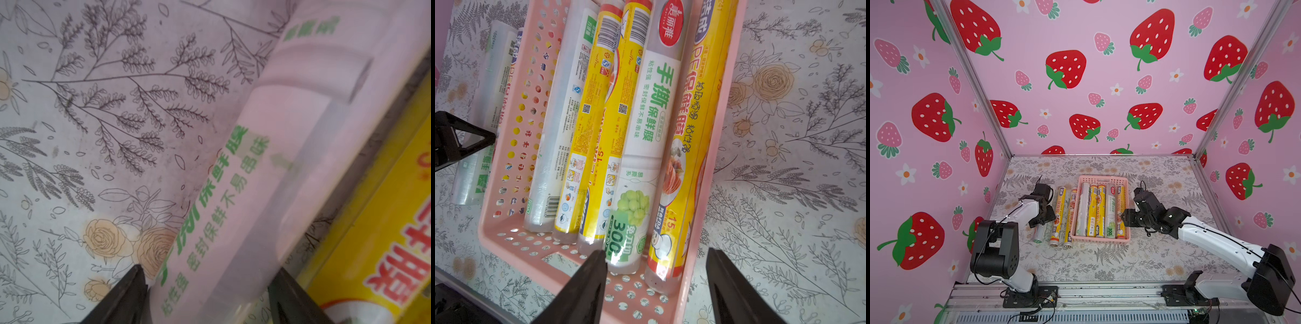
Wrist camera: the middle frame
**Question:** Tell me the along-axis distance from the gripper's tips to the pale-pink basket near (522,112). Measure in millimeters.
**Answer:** Roughly 180 millimeters ahead of the tips.

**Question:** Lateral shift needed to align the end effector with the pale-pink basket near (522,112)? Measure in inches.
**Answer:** My estimate is 7.1 inches left.

